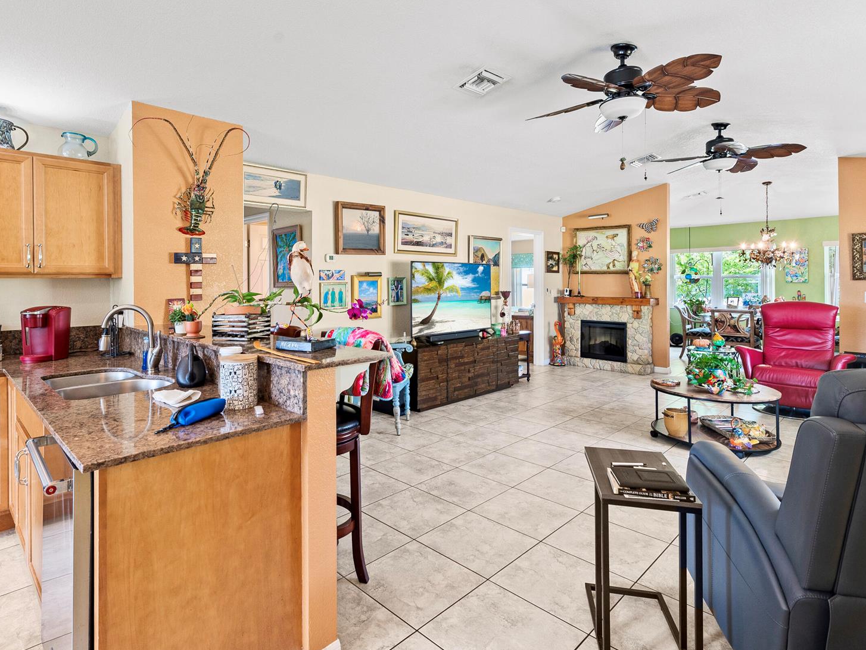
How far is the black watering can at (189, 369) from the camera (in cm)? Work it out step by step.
Opposite edges: (191, 345), (191, 388)
Physical size: about 18.4 cm
Apparent size = 388 - 345 = 43 px
Focal length: about 470 px
Distance = focal length * physical size / apparent size = 470 * 18.4 / 43 = 201.1 cm
